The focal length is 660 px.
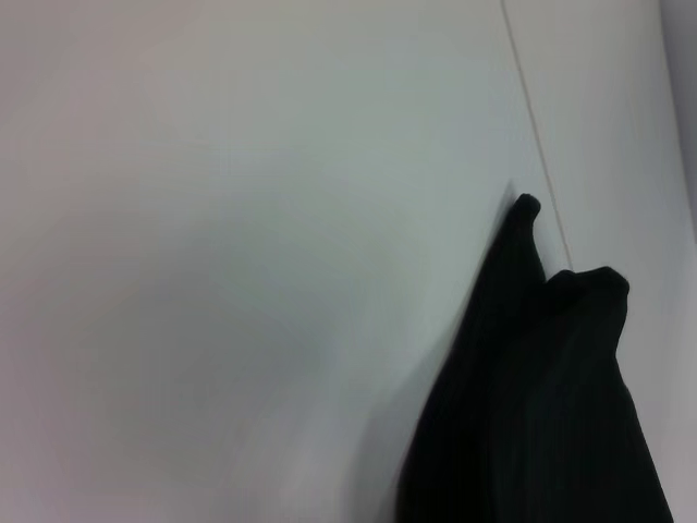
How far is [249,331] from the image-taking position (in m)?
0.15

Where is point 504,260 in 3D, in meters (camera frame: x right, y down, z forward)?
(0.071, -0.002, 0.289)

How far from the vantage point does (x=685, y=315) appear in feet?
2.56

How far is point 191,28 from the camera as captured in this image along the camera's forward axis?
0.14 m

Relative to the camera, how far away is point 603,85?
50.2cm

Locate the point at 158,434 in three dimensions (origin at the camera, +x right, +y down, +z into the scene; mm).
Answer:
(-35, 32, 128)

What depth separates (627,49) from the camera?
0.59 m

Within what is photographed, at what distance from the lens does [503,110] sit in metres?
0.31

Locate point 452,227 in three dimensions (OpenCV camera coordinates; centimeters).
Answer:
(4.3, -1.5, 25.4)

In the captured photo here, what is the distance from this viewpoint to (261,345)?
0.508 feet

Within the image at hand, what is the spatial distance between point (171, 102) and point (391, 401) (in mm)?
114

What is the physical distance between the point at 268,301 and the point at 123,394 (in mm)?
45

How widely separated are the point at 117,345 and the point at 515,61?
27.2 cm

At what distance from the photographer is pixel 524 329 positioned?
0.30 m

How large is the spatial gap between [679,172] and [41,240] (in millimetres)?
873

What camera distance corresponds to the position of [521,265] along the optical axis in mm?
304

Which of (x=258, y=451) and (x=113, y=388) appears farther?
(x=258, y=451)

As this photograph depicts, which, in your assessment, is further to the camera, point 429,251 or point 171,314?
point 429,251

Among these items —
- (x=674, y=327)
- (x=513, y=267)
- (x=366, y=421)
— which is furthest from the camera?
(x=674, y=327)

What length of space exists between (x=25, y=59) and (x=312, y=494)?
117 mm

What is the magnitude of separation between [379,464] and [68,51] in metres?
0.14

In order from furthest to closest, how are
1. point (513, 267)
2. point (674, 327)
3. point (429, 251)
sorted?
point (674, 327) → point (513, 267) → point (429, 251)

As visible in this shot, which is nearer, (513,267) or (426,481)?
(426,481)
